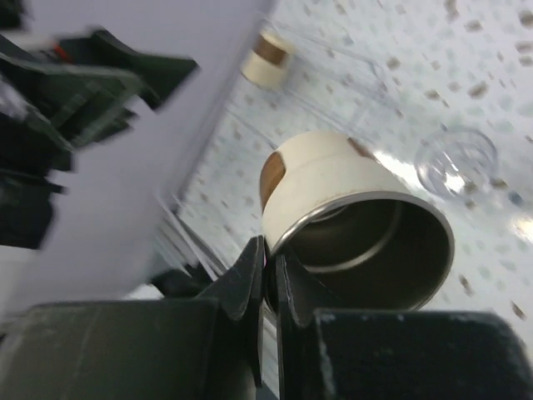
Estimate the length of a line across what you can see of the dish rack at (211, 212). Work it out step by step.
True size ≈ 51.3 cm
Edges: (201, 263), (335, 47)
Size in the image = √((335 − 201)² + (263 − 47)²) = 254 px
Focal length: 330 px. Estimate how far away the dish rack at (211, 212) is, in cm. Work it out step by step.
Depth = focal length × true size ÷ size in the image = 330 × 51.3 ÷ 254 = 66.6 cm
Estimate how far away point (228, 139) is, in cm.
74.3
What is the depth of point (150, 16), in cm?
60.6
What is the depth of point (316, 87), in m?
0.614
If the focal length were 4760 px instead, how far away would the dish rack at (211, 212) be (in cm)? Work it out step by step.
Depth = focal length × true size ÷ size in the image = 4760 × 51.3 ÷ 254 = 961.4 cm
